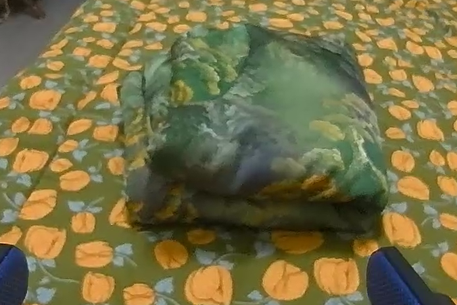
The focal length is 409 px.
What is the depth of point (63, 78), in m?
0.617
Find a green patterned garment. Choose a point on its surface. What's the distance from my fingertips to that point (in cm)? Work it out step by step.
Where the fingertips would meet: at (193, 242), depth ~ 13.1 cm
Green patterned garment: at (254, 129), depth ~ 32.7 cm
Forward = object depth - fingertip depth = 32.7 - 13.1 = 19.6 cm
Right of the fingertips ~ 4.9 cm
Down from the fingertips ~ -4.0 cm
Total distance = sqrt(forward**2 + right**2 + down**2) = sqrt(19.6**2 + 4.9**2 + (-4.0)**2) = 20.6 cm
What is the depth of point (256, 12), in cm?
83.6
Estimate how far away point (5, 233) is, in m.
0.380
